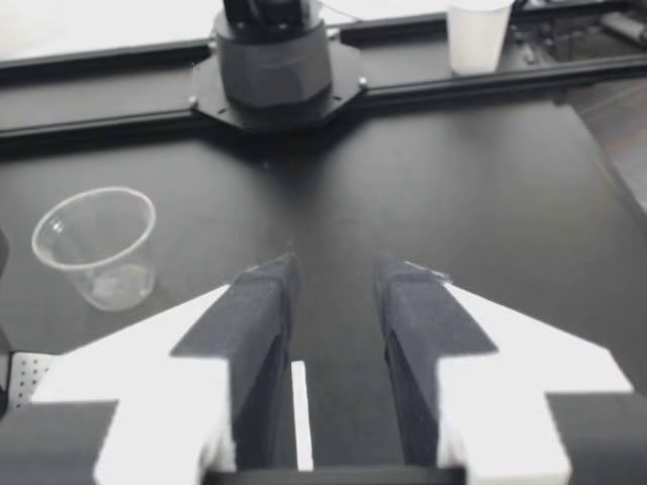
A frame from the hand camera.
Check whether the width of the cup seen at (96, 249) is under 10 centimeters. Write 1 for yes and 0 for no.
1

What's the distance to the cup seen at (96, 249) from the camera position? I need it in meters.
0.553 meters

